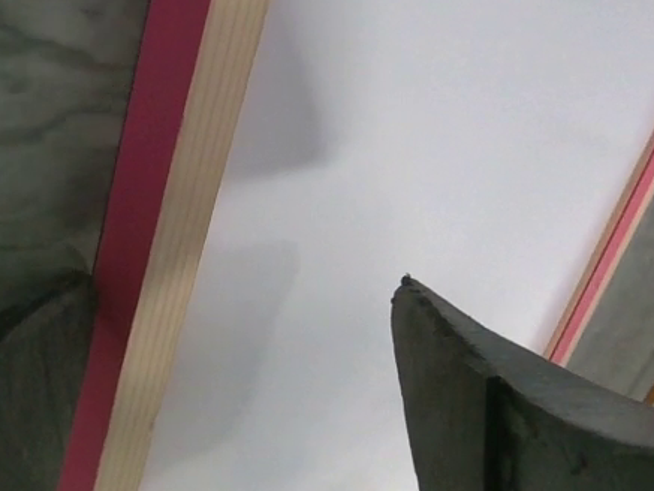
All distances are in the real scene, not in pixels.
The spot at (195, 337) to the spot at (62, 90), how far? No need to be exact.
8 centimetres
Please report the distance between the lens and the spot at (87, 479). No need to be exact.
15 centimetres
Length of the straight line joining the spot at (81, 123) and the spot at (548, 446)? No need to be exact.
10 centimetres
